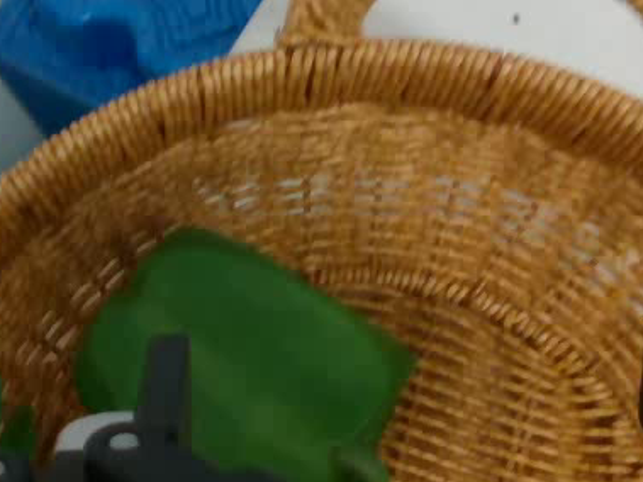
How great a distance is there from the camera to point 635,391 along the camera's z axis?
301 millimetres

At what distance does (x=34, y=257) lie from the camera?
10.70 inches

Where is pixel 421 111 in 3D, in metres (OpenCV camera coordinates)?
(0.027, -0.035, 0.278)

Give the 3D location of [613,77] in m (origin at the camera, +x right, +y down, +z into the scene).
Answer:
(0.095, -0.054, 0.345)

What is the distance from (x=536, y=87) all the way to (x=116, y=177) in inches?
4.37

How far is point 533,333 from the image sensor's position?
30.8cm

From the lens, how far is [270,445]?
23.7cm

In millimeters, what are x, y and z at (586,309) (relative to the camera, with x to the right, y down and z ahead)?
(76, 20, 304)

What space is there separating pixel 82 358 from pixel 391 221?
4.07 inches

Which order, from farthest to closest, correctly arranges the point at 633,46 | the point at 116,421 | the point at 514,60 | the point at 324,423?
the point at 633,46 > the point at 514,60 > the point at 324,423 > the point at 116,421

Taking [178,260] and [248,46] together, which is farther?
[248,46]

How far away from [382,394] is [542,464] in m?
0.079

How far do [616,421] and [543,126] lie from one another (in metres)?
0.090

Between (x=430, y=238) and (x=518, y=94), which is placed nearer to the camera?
(x=518, y=94)

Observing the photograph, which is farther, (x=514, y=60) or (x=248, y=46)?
(x=248, y=46)

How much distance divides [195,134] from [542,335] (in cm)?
11.8

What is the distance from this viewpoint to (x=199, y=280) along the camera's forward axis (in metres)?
0.252

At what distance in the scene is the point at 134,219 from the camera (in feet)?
0.935

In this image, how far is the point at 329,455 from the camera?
236 mm

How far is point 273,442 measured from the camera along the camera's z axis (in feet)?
0.777

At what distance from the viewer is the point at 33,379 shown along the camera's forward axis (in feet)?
0.941

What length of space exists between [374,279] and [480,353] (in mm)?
38

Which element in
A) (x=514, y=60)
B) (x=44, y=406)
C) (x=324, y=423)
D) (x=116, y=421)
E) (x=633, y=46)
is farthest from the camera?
(x=633, y=46)
